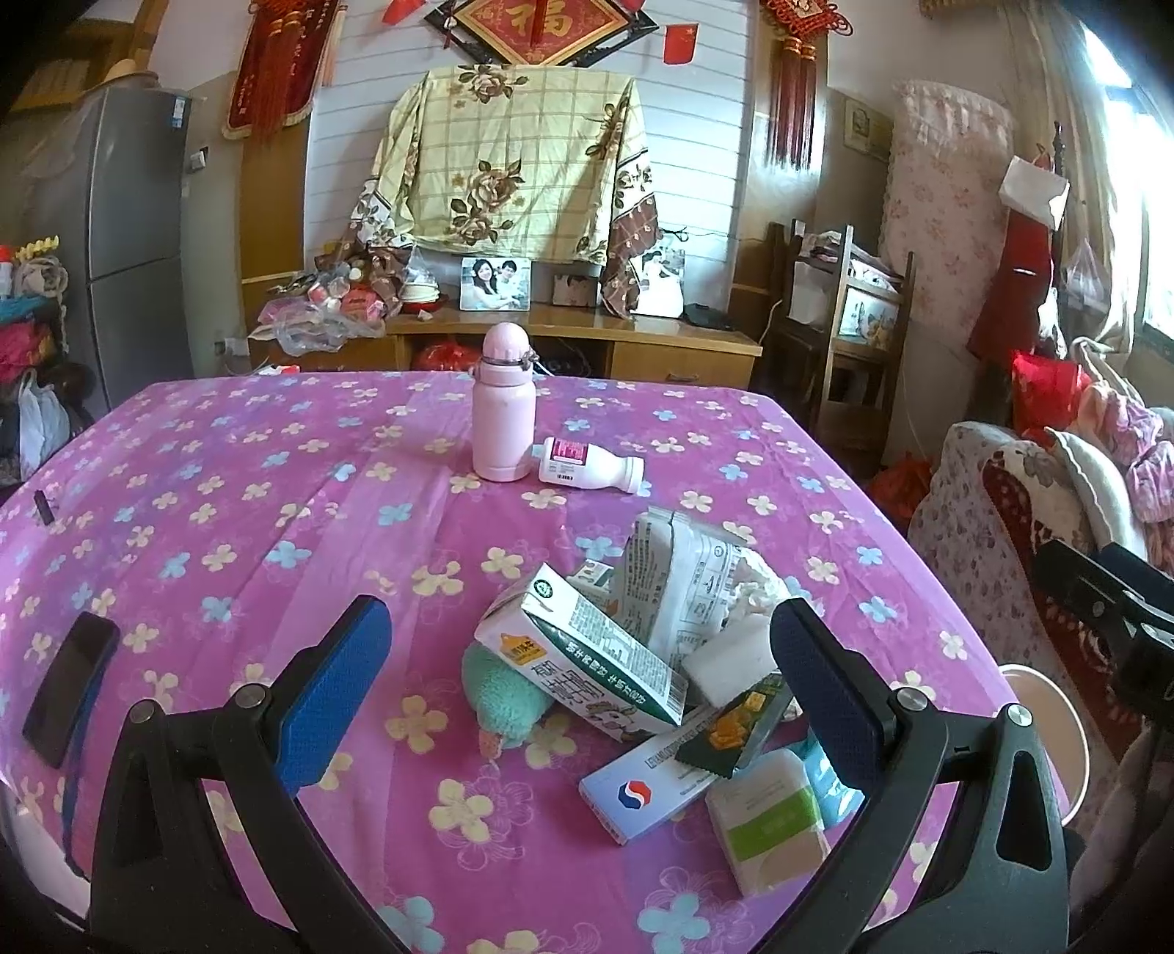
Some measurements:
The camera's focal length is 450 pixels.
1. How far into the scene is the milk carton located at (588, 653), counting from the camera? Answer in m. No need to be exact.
0.21
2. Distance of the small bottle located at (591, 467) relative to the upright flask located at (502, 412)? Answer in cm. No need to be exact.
11
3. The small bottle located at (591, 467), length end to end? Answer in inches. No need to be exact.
4
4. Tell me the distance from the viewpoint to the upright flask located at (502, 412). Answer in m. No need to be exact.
0.45
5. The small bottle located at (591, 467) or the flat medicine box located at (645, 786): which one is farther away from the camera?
small bottle
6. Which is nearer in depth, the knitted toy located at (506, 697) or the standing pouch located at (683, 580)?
knitted toy
